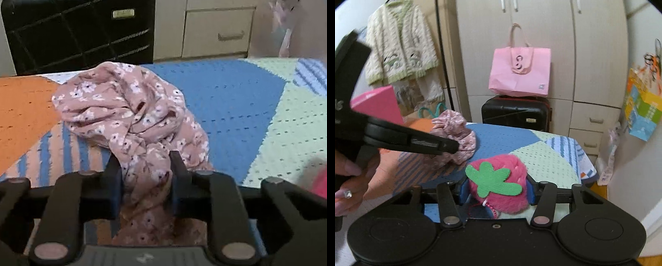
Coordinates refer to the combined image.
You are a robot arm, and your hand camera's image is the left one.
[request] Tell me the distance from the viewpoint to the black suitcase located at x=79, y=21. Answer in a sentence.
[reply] Relative to the camera, the black suitcase located at x=79, y=21 sits at a depth of 646mm.
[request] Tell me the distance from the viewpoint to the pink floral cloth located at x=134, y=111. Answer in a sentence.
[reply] Relative to the camera, the pink floral cloth located at x=134, y=111 sits at a depth of 148mm.
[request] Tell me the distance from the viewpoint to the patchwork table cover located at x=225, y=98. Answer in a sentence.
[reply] Relative to the camera, the patchwork table cover located at x=225, y=98 sits at a depth of 232mm.
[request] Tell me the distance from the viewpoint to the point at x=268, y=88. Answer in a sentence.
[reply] Relative to the camera, the point at x=268, y=88 sits at a depth of 243mm.
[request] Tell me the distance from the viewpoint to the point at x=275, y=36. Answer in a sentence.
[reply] Relative to the camera, the point at x=275, y=36 sits at a depth of 959mm.
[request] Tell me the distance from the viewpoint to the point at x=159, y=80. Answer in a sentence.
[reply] Relative to the camera, the point at x=159, y=80 sits at a depth of 152mm.
